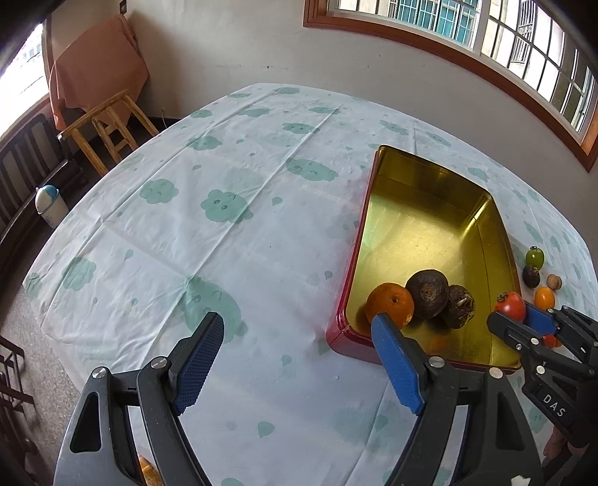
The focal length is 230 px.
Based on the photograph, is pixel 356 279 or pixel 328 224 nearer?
pixel 356 279

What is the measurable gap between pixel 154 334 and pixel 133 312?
0.03m

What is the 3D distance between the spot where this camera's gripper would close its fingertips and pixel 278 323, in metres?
0.04

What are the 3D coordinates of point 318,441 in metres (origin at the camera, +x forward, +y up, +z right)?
(0.117, -0.126, 0.014)

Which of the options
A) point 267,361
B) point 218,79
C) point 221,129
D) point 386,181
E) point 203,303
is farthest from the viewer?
point 218,79

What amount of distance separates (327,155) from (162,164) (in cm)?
24.2

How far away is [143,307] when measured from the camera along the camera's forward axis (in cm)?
16.2

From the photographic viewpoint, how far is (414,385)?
0.06m

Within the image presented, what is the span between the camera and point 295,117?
37.3 centimetres

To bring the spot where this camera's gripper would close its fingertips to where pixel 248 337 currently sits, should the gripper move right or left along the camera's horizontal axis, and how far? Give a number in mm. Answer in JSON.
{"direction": "left", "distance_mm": 35}

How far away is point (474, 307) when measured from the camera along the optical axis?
15.6cm

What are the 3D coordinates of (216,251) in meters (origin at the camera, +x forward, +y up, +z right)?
(0.200, 0.003, -0.073)

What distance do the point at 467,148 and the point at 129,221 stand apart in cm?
67.7

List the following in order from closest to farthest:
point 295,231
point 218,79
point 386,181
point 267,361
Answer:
point 267,361
point 295,231
point 386,181
point 218,79

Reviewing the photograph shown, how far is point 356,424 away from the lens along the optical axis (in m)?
0.12

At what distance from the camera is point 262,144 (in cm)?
30.9

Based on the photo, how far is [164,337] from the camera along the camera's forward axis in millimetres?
151

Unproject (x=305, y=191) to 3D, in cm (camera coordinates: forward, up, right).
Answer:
(25.1, 7.1, 0.9)

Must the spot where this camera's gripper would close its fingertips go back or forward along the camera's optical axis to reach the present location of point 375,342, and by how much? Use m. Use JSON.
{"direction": "back", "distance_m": 0.028}

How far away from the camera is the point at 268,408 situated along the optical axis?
13.0 cm

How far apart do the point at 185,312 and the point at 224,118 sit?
371mm

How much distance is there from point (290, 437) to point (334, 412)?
3.5 centimetres

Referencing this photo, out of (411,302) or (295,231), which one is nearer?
(411,302)

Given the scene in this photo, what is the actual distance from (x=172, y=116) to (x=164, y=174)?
1728 mm

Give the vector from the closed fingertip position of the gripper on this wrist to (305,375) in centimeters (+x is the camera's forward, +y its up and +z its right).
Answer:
(1.5, -5.0, 0.6)

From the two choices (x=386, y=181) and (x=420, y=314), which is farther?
(x=386, y=181)

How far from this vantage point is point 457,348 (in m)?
0.16
